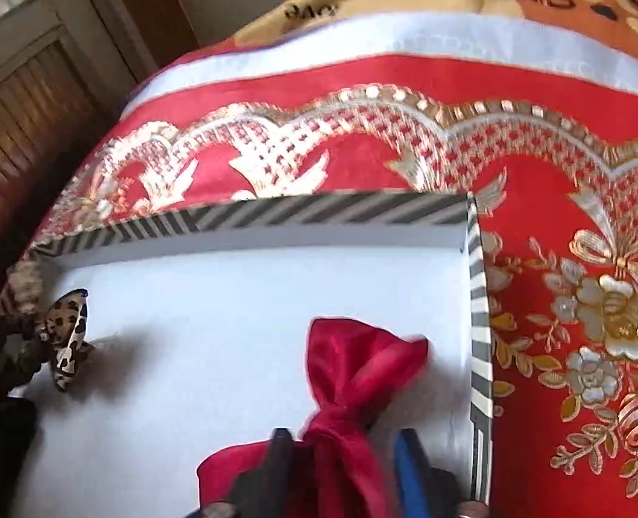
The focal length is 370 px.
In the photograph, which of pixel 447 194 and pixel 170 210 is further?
pixel 170 210

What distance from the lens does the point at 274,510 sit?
69 millimetres

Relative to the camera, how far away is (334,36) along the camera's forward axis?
0.269 meters

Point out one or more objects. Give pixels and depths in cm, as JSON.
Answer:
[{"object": "red bow", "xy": [365, 377], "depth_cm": 12.3}, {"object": "striped tray", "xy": [275, 212], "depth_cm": 18.6}]

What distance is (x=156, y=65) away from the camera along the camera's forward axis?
583 millimetres

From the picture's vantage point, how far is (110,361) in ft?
0.614

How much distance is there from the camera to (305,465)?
0.331ft

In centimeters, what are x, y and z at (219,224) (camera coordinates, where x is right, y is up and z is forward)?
(-5.4, 2.0, 19.9)

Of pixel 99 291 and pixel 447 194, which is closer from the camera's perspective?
pixel 447 194

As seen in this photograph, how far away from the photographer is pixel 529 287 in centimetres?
15.5

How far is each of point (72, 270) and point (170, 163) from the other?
119 millimetres

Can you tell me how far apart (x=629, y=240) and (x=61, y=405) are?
1.140 ft

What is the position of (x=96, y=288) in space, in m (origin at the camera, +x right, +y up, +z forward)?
(-0.160, -0.013, 0.234)

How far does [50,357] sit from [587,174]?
0.344m

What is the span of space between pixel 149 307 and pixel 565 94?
295 mm

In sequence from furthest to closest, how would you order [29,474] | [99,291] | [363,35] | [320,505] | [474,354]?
[363,35] > [99,291] > [29,474] > [474,354] > [320,505]

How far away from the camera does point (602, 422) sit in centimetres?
10.6

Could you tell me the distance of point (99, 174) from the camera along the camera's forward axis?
34.0 cm
